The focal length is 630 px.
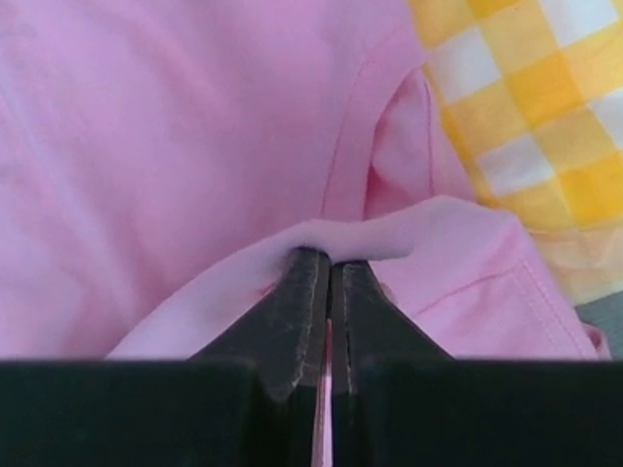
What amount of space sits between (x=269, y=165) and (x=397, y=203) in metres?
0.060

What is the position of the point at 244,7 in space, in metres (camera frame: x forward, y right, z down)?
(0.267, -0.029, -0.098)

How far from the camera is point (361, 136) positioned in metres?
0.259

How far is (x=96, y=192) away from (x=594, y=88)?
22.3cm

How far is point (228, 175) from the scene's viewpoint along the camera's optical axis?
28.1 cm

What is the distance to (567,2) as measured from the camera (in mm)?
245

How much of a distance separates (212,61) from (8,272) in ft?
0.473

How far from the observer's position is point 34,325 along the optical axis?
1.022 feet

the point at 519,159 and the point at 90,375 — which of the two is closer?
the point at 90,375

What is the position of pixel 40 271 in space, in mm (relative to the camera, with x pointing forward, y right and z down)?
(308, -129, 18)

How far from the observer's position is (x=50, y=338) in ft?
1.018

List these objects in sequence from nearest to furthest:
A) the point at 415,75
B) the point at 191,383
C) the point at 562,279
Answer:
the point at 191,383
the point at 415,75
the point at 562,279

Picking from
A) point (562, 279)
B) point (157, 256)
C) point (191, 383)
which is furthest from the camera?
point (157, 256)

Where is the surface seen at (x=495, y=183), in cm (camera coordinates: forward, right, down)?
(26.0, 7.8, -2.1)

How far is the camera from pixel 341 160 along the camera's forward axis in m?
0.268

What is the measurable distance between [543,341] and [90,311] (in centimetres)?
20.4

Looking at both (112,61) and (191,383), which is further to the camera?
(112,61)

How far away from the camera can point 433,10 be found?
25.6 cm

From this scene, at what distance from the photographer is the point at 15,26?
284mm

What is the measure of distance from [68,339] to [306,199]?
0.135m

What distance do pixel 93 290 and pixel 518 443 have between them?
0.294 m

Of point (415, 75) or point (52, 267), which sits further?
point (52, 267)

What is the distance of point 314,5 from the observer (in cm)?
26.0
